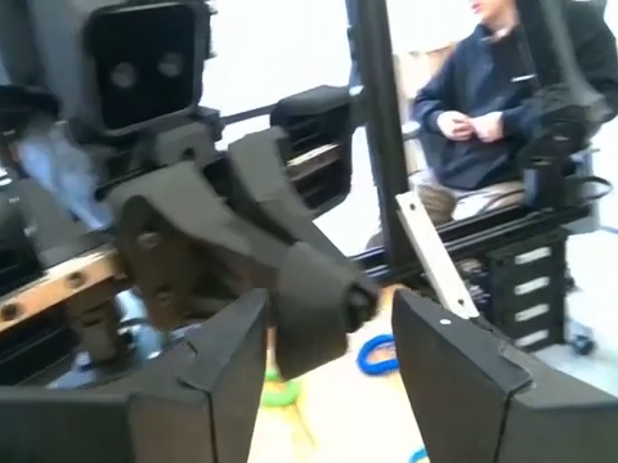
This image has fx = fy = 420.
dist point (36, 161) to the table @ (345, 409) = 292 mm.
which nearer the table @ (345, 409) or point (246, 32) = The table @ (345, 409).
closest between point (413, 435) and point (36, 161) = Point (36, 161).
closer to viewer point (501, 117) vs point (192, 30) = Point (192, 30).
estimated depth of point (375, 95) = 442 mm.
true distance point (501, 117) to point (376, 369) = 981 mm.
